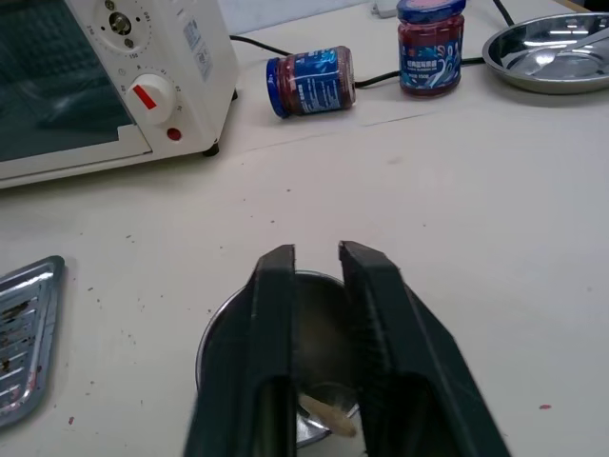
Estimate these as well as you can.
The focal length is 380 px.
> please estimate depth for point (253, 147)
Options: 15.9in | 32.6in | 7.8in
15.9in
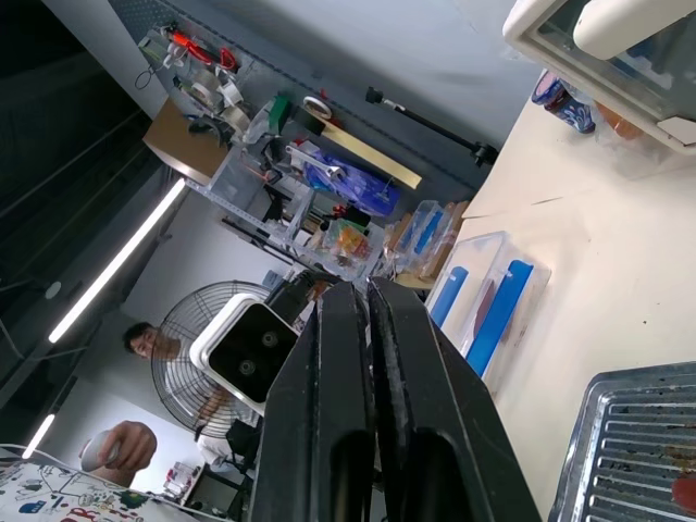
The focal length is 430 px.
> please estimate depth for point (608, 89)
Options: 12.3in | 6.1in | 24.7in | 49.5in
12.3in
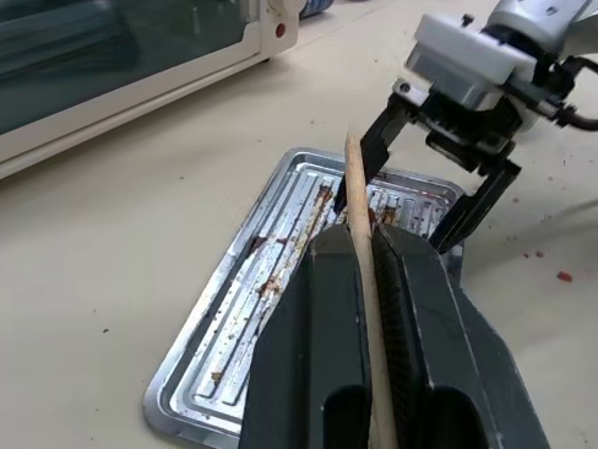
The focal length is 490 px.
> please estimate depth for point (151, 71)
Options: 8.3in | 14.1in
14.1in
